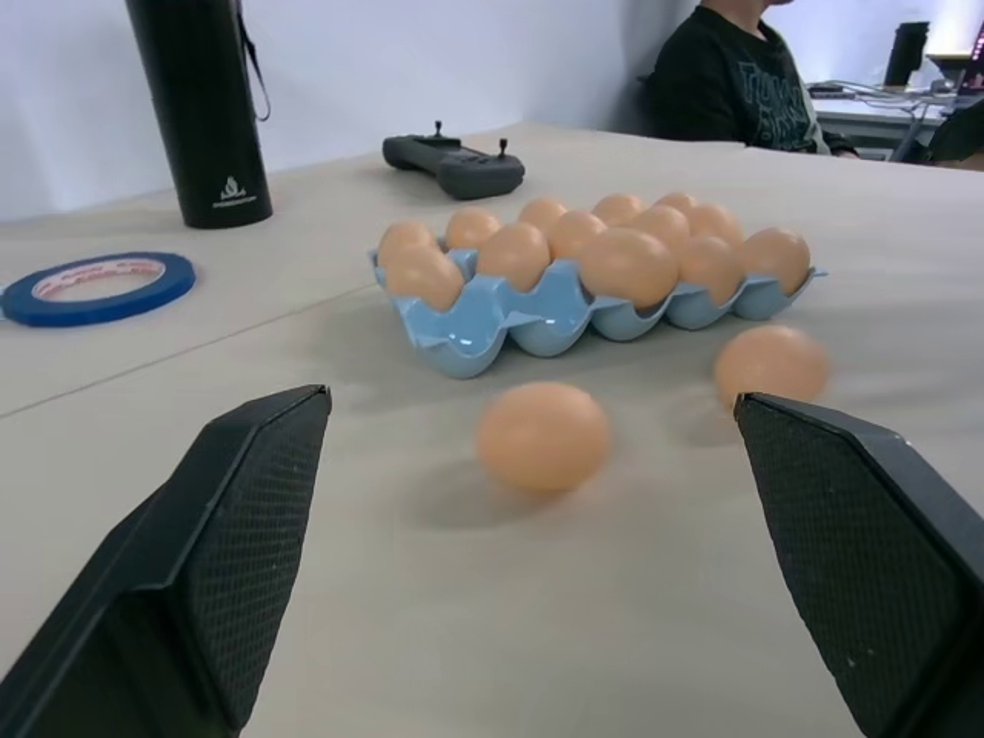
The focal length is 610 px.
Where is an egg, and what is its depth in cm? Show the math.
Pixel: (623, 262)
Endpoints: (579, 250), (675, 282)
Apparent size = √((675 − 579)² + (282 − 250)²) = 101 px
Actual size ≈ 5.2 cm
Depth = focal length × actual size / apparent size = 610 × 5.2 / 101 = 31.4 cm
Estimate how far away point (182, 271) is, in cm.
43.1
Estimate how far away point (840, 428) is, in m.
0.076
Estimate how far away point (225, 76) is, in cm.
50.7
